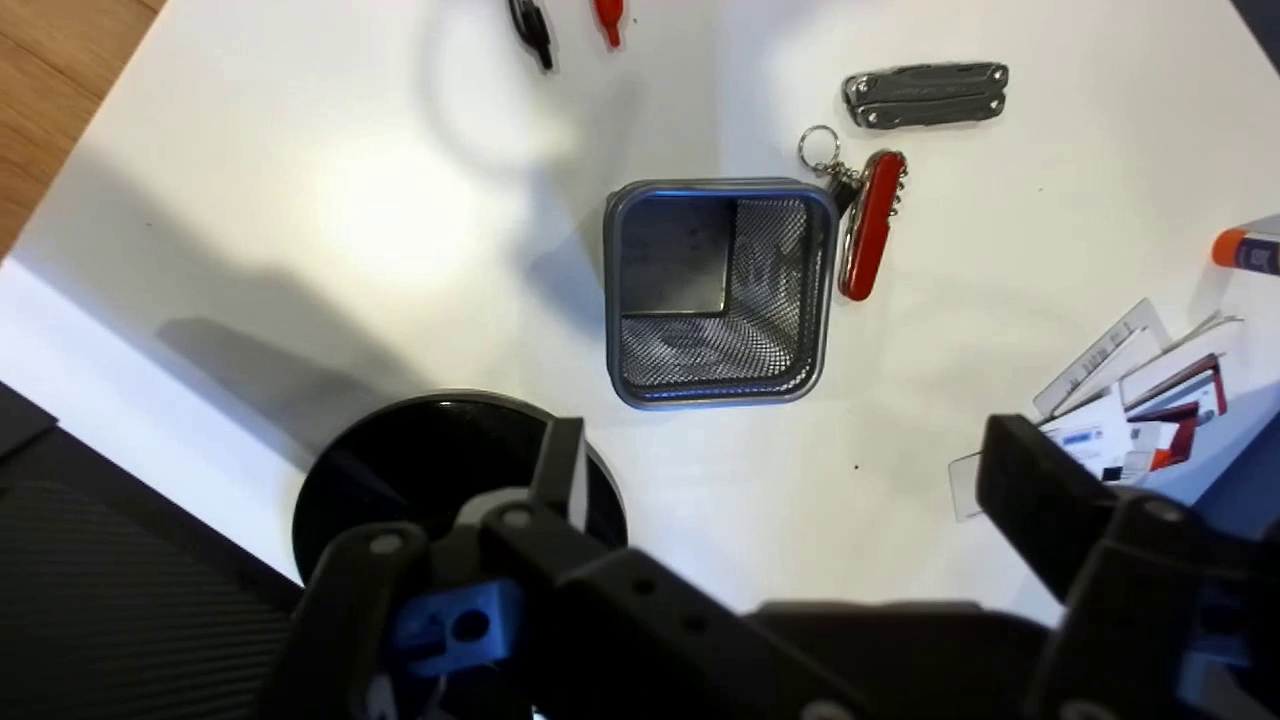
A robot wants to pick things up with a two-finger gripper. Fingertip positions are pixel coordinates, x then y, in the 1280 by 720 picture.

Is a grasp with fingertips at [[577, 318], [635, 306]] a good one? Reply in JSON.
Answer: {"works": true}

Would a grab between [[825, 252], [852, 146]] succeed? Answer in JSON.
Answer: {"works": false, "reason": "finger_hits_object"}

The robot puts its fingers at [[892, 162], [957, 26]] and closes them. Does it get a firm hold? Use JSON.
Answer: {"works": false, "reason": "blocked"}

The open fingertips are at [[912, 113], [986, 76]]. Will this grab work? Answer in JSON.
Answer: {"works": false, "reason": "too_narrow"}

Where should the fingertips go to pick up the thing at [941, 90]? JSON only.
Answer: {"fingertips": [[917, 143], [925, 42]]}

